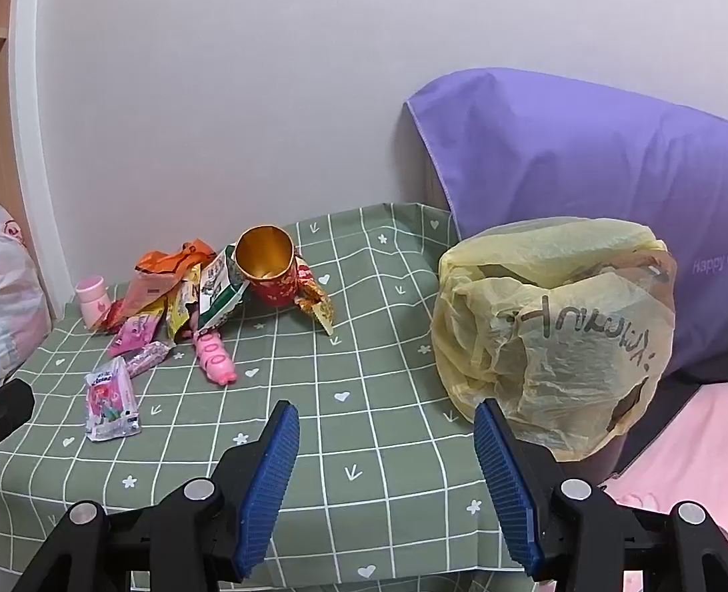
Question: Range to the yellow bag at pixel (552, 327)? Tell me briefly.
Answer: Close to 268mm.

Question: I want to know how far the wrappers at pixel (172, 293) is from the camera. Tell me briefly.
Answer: 495mm.

